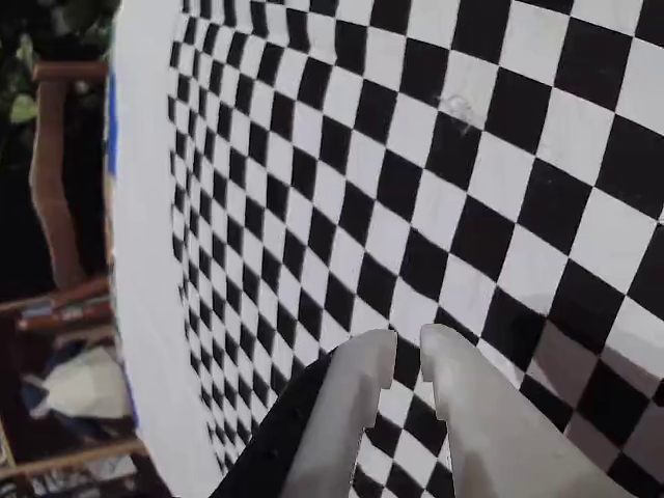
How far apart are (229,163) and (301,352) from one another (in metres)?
0.108

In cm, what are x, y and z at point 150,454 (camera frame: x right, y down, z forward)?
(-31.8, 30.2, 70.7)

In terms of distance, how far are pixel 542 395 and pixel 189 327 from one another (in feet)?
1.036

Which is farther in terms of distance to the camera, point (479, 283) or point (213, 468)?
point (213, 468)

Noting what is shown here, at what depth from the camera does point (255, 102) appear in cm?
26.2

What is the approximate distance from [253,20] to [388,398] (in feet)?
0.621

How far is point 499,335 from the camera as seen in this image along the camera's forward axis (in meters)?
0.166

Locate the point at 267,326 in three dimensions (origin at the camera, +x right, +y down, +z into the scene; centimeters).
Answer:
(-5.6, 4.3, 29.7)

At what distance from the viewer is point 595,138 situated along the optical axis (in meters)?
0.129

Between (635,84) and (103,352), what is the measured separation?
4.536ft

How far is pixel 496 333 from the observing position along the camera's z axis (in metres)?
0.167

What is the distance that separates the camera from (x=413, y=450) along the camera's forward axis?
213mm

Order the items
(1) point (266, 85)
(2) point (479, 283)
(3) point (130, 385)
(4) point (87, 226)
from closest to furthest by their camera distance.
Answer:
(2) point (479, 283), (1) point (266, 85), (3) point (130, 385), (4) point (87, 226)

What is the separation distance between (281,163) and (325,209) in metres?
0.038

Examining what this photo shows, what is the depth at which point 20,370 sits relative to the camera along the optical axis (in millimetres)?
1139

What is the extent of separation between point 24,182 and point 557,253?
3.518 ft

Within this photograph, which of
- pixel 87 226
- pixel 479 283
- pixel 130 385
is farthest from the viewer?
pixel 87 226

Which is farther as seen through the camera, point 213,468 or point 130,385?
point 130,385

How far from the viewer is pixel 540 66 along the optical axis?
0.454ft

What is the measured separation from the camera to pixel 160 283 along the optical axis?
45.9cm

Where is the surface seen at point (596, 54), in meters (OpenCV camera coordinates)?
(0.055, -0.047, 0.124)

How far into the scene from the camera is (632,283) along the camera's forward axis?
0.416 feet

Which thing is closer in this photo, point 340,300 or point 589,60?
point 589,60
